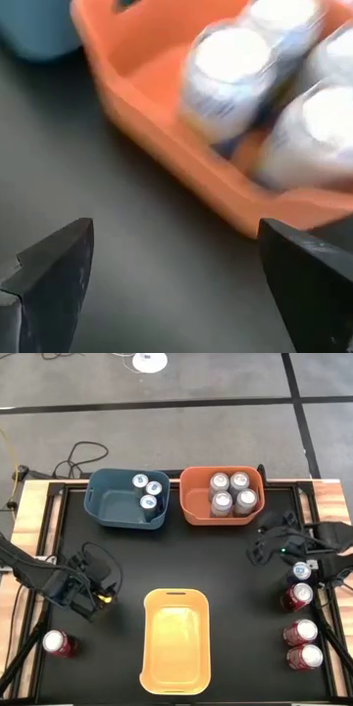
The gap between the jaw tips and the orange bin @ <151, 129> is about 175 mm.
